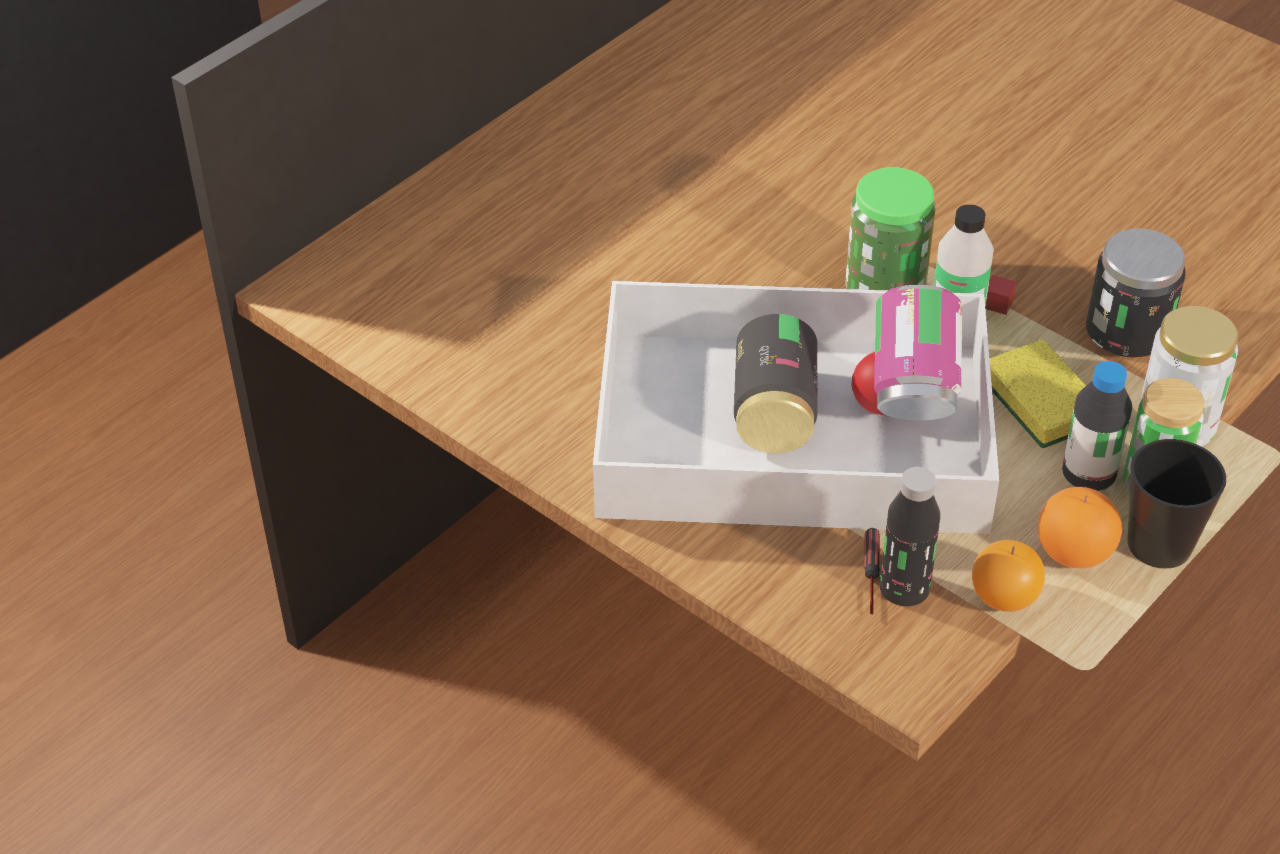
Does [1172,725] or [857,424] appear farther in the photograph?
[1172,725]

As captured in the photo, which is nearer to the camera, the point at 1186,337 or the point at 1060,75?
the point at 1186,337

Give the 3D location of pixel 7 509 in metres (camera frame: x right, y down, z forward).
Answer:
(-0.865, 0.113, 2.843)

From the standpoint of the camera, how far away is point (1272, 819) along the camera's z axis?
2480 mm

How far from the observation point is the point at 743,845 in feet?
8.07

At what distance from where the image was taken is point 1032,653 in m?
2.66

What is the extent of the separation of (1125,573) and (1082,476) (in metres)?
0.11

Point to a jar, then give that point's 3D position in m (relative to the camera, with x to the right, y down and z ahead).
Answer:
(1134, 290), at (0.498, -0.138, 2.096)

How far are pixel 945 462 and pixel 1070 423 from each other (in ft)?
0.43

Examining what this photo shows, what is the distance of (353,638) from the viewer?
2682 mm

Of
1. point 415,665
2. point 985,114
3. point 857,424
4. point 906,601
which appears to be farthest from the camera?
point 415,665

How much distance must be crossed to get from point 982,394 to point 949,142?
0.46m

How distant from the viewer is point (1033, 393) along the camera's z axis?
208.6cm

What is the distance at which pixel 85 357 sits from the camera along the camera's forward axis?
10.015 feet

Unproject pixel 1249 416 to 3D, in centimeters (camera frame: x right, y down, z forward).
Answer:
(86.5, -1.5, 295.0)

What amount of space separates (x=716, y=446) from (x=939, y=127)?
1.927 feet

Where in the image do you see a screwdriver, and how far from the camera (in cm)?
(872, 560), 195.2 cm

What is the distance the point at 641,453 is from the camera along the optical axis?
2.07 m

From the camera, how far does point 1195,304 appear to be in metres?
2.22
